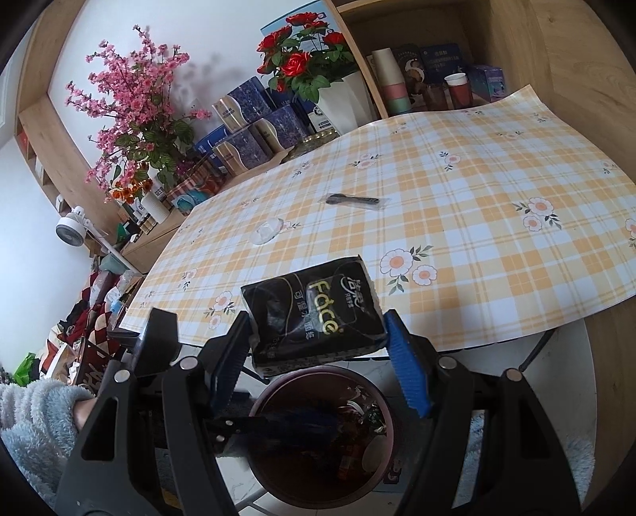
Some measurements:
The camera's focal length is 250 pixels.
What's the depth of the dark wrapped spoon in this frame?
It's about 386 millimetres away.

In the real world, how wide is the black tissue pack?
Approximately 61 millimetres.

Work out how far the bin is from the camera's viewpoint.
That's 303 millimetres.

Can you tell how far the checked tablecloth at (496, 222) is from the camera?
I'd say 233 millimetres.

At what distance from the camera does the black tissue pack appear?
The camera is 113 millimetres from the black tissue pack.

